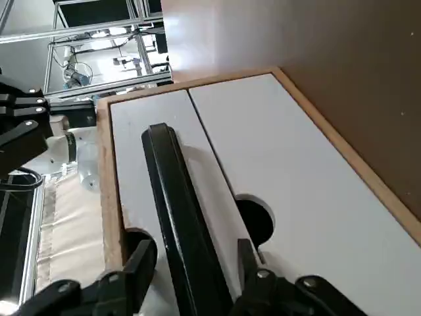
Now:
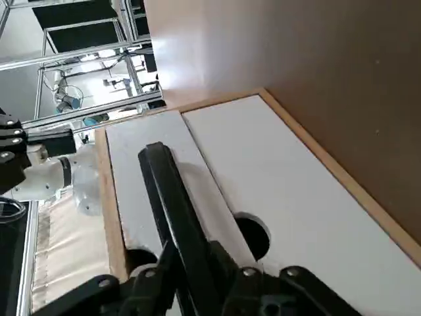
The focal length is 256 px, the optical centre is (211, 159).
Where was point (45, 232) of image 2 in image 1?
[50, 207]
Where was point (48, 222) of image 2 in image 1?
[54, 197]
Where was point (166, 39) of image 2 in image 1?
[178, 17]
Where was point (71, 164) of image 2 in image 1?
[76, 140]
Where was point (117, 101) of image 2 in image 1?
[126, 80]
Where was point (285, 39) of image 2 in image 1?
[305, 11]
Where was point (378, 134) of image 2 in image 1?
[403, 117]
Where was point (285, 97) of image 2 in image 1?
[300, 77]
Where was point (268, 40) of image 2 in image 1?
[287, 13]
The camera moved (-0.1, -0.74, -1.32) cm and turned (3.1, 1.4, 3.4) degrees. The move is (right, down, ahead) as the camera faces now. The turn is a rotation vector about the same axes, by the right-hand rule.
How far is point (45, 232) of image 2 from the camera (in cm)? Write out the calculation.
Same point in image 1: (50, 207)
Lens distortion: small
With the camera's turn undone = (50, 207) rotated by (-3.1, -1.4, -3.4) degrees = (43, 232)
Parallax in x = 43 − 45 = -2 px, too small to triangulate
Depth by eye ≈ 154.2 cm
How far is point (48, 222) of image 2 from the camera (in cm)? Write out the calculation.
Same point in image 1: (54, 197)
Lens distortion: small
With the camera's turn undone = (54, 197) rotated by (-3.1, -1.4, -3.4) degrees = (47, 222)
Parallax in x = 47 − 48 = -1 px, too small to triangulate
Depth by eye ≈ 159.0 cm
